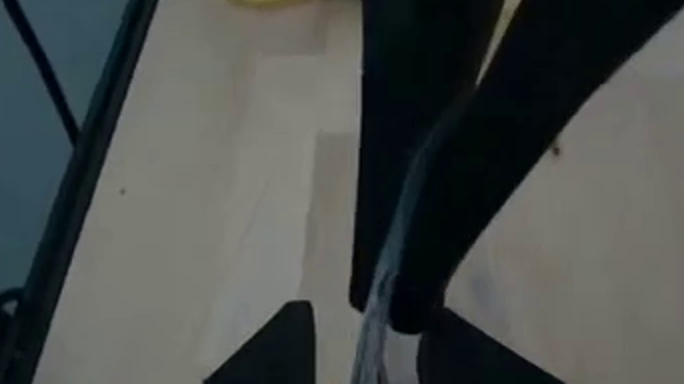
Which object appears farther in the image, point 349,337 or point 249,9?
point 249,9

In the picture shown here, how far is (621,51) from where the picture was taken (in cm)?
7.5

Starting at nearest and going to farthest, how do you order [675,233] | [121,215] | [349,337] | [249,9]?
[349,337]
[675,233]
[121,215]
[249,9]

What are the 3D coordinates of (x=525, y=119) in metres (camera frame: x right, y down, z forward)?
(0.022, -0.009, 0.081)

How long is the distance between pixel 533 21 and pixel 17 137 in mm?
1458

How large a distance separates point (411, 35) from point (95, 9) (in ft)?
5.46

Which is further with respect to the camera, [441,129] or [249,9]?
[249,9]

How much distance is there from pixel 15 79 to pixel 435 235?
158.3 cm

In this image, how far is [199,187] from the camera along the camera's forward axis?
0.34 metres

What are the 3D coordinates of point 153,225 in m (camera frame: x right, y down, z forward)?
(-0.098, 0.017, 0.328)

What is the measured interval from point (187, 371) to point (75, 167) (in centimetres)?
14.4

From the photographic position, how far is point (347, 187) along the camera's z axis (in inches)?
13.16

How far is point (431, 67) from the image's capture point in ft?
0.28

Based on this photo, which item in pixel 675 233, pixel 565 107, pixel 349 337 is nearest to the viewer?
pixel 565 107

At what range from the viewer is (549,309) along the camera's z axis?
0.29 m

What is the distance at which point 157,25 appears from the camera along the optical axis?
1.386 ft

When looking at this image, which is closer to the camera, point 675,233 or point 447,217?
point 447,217

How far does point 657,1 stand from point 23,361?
0.970ft

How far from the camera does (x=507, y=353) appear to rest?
0.08 m

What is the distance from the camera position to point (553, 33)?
7.7cm

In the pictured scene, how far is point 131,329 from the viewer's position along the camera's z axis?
29.3cm

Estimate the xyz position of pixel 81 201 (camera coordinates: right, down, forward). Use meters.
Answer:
(-0.141, 0.005, 0.340)

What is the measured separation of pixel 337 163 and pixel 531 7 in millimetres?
268
